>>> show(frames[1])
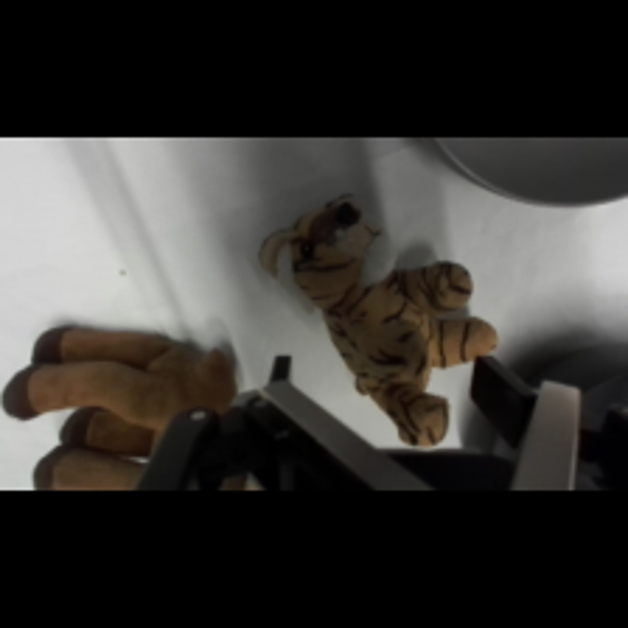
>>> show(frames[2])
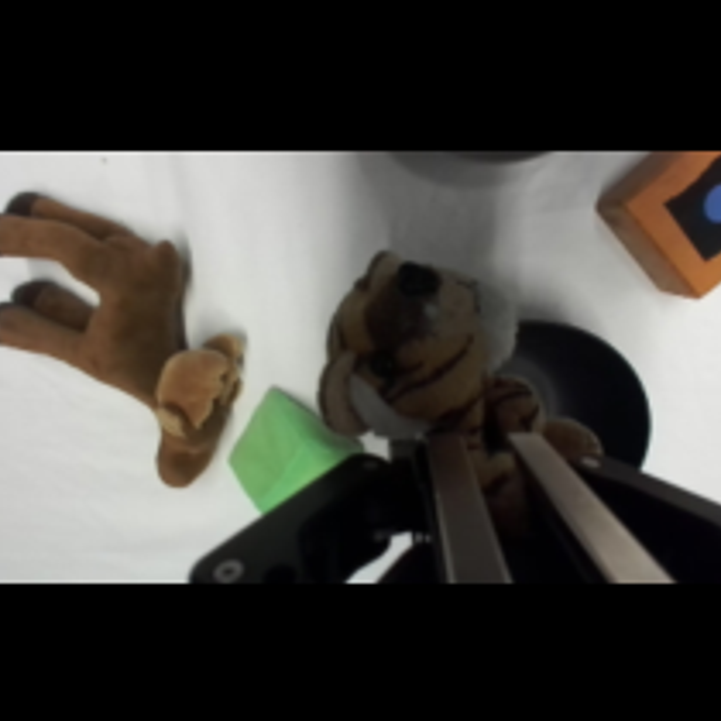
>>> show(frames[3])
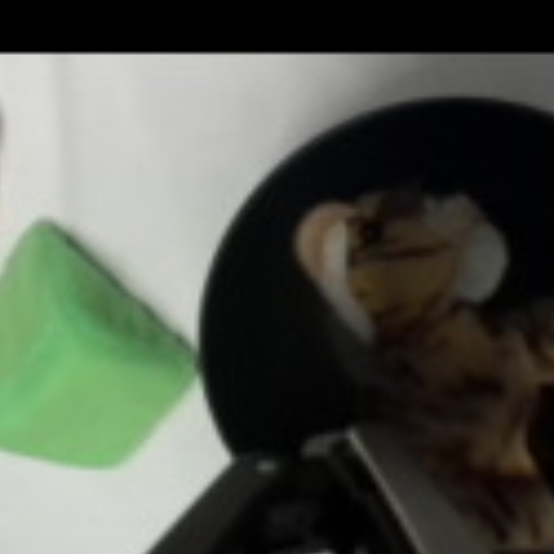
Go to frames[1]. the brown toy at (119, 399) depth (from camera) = 191 mm
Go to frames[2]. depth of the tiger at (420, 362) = 116 mm
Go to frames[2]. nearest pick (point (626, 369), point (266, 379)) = Point (626, 369)
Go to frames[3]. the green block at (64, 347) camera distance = 226 mm
